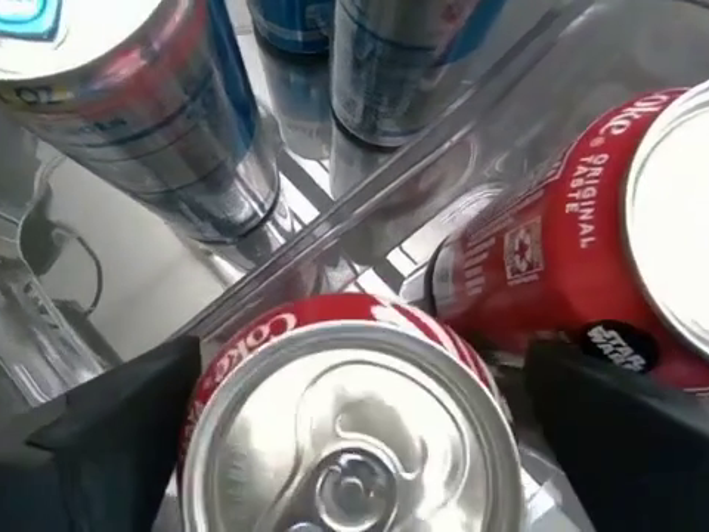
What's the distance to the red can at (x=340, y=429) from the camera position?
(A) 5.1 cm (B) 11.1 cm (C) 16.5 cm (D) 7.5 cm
(D) 7.5 cm
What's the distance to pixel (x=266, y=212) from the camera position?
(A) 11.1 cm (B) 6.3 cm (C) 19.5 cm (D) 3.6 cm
(C) 19.5 cm
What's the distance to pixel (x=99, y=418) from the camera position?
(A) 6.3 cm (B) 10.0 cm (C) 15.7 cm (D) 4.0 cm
(A) 6.3 cm
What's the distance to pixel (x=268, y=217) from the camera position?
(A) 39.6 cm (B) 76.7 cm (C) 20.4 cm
(C) 20.4 cm
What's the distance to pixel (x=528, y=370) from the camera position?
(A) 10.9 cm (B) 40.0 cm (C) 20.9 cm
(A) 10.9 cm
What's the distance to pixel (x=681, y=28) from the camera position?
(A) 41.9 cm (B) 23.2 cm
(B) 23.2 cm
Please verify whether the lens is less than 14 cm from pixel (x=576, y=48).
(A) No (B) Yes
(A) No
